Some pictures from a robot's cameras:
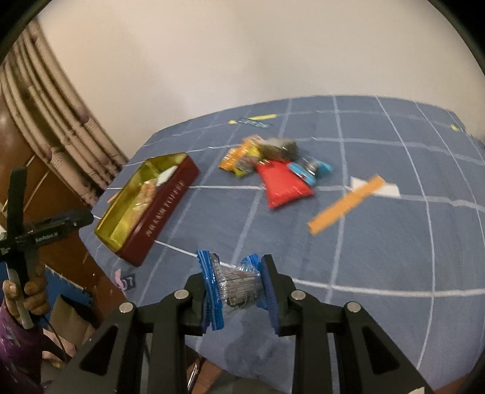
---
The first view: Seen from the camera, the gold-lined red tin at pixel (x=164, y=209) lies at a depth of 31 cm.
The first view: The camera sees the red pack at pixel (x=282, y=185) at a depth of 25 cm.
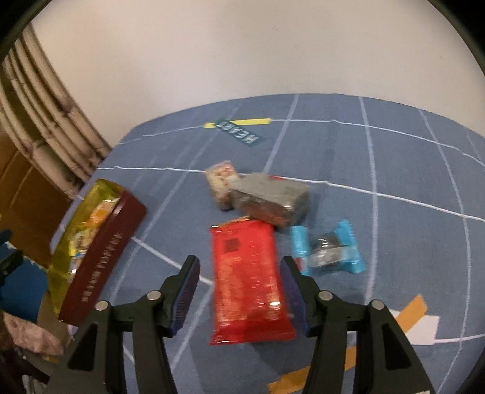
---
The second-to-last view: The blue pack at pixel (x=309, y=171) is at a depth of 23 cm.
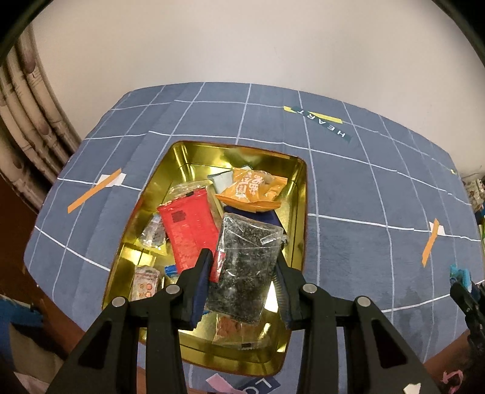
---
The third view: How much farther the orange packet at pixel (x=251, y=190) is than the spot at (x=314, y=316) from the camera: 14 cm.
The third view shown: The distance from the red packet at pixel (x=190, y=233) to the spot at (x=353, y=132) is 38 cm.
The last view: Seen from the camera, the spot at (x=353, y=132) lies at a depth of 33 cm.
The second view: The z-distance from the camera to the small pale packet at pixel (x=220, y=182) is 19 cm.
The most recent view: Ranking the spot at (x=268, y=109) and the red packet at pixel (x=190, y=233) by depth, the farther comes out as the spot at (x=268, y=109).
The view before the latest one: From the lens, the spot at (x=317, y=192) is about 17 cm away.
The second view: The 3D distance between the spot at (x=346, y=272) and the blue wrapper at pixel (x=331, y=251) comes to 3 cm.
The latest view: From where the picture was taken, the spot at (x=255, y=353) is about 15 cm away.
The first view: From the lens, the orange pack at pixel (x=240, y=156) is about 30 cm away.
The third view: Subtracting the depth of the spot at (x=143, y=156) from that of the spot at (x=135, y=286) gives -12 cm.
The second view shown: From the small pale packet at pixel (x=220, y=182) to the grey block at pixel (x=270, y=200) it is 7 cm.
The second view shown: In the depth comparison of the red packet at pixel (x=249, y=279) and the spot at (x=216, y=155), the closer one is the red packet at pixel (x=249, y=279).
